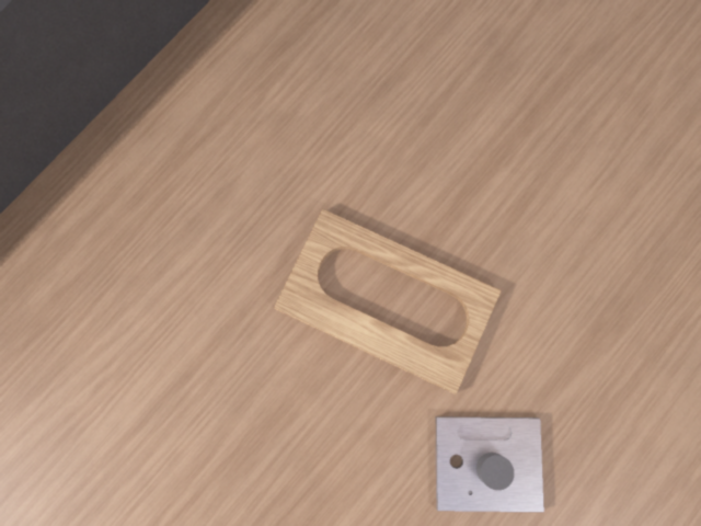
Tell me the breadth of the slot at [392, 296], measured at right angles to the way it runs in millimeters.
53 mm
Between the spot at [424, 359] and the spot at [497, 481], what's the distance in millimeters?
123 mm
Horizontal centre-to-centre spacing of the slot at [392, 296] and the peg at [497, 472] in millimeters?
181 mm
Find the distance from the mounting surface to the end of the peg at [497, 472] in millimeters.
20 mm
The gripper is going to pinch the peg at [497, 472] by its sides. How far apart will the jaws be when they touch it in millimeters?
30 mm
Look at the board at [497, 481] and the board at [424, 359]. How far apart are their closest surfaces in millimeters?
21 mm
